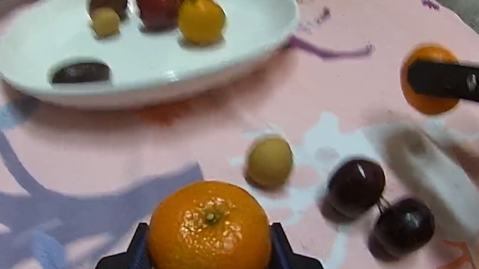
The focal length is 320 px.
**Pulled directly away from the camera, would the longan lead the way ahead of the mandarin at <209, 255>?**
Yes

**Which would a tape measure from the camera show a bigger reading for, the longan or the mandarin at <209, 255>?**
The longan

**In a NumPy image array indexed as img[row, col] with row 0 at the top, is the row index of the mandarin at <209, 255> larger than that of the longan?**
Yes

